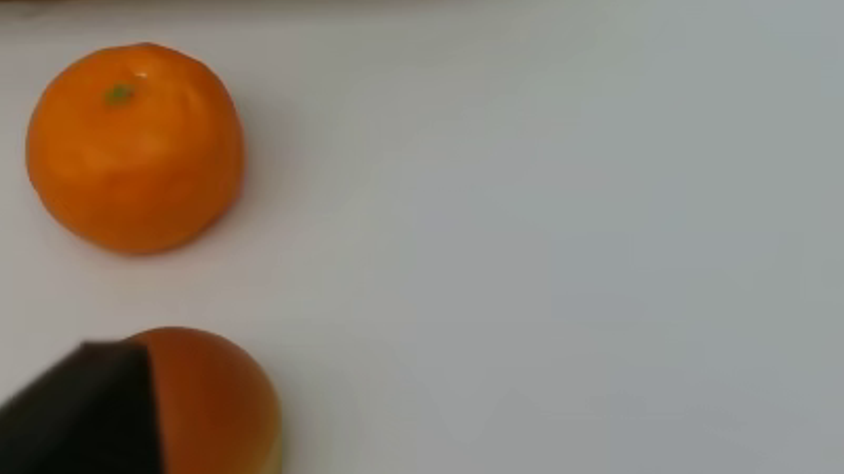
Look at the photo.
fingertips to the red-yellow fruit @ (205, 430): left by 9.9 centimetres; down by 15.2 centimetres; forward by 19.0 centimetres
